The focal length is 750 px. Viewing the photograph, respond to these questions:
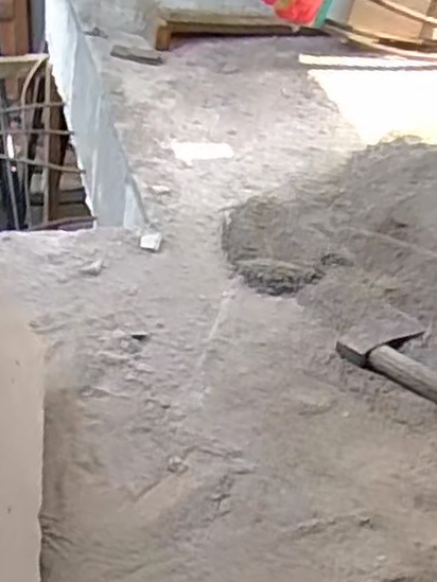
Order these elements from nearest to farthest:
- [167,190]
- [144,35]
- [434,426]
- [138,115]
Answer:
[434,426]
[167,190]
[138,115]
[144,35]

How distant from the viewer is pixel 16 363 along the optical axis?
753 millimetres

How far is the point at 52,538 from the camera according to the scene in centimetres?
72.5

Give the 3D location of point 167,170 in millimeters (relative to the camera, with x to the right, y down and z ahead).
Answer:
(-86, -200, 1232)

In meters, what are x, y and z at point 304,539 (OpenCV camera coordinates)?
(0.089, 0.255, 0.774)

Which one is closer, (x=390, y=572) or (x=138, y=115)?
(x=390, y=572)

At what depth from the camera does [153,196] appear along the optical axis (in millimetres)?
1170

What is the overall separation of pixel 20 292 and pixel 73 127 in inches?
33.66

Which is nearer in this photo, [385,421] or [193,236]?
[385,421]

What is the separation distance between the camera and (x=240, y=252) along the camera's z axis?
1.095 meters

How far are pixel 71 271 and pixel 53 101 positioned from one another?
1.048 metres

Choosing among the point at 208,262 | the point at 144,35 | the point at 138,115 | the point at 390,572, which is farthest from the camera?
the point at 144,35

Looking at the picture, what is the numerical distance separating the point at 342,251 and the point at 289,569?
503 millimetres

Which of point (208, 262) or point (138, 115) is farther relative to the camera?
point (138, 115)

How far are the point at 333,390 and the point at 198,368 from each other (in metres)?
0.168

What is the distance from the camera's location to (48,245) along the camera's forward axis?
3.438ft

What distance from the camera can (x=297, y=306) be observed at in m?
1.022

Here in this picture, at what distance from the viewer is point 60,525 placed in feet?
2.419

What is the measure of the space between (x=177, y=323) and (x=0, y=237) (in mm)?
290

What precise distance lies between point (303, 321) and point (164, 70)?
715mm

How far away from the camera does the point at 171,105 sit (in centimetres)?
138.6

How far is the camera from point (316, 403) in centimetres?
90.8

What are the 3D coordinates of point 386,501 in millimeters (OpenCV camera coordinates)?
(180, 227, 812)
